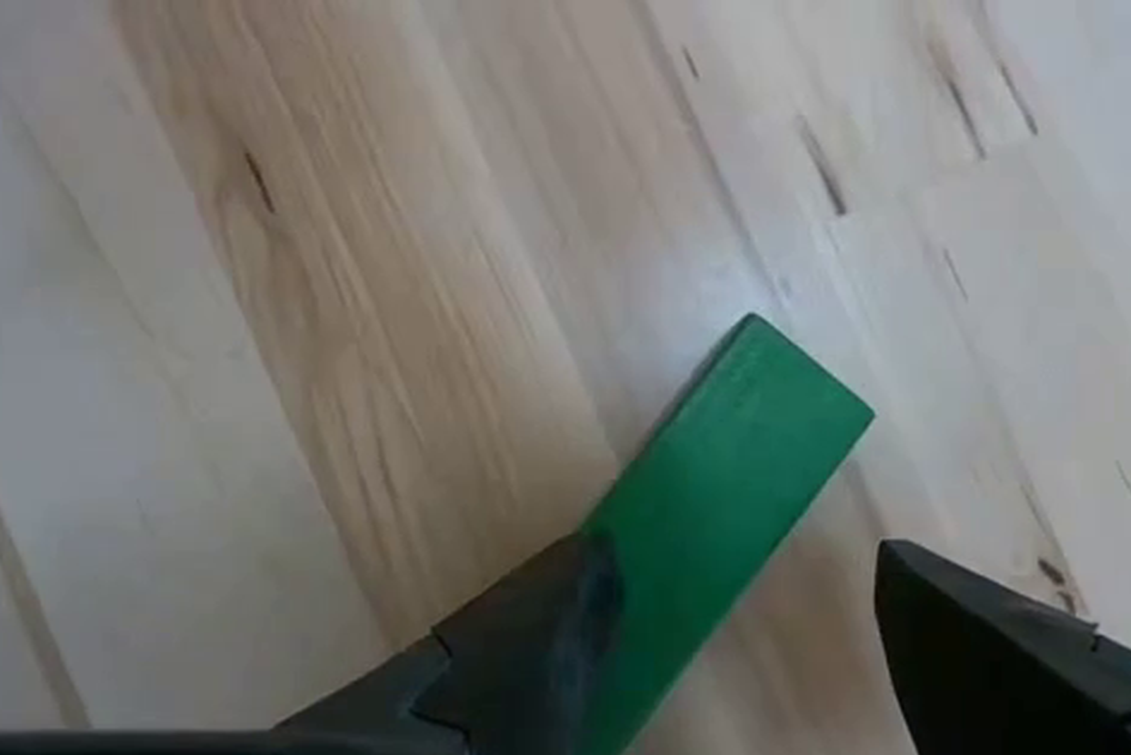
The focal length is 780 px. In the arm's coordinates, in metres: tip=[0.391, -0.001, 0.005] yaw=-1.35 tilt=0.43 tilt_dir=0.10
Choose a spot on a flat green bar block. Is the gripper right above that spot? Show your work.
Flat green bar block: pixel (770, 451)
Where the gripper would land: (746, 566)
Error right in the image ≈ 0.004 m
Error up in the image ≈ 0.017 m
Image right, in the arm's axes = (cos(yaw), sin(yaw)) = (cos(-1.35), sin(-1.35)) = (0.219, -0.976)
Image up, in the arm's axes = (-sin(yaw), cos(yaw)) = (0.976, 0.219)
Move = error right × image right + error up × image up = 0.004 × (0.219, -0.976) + 0.017 × (0.976, 0.219) = (0.017, 0.000) m
Goal = tip + move = (0.391, -0.001) + (0.017, 0.000) = (0.408, -0.001) m
Length of the move = √(0.017² + 0.000²) = 0.017 m
Lined up (within 0.02 m)? 0.017 < 0.02, so yes
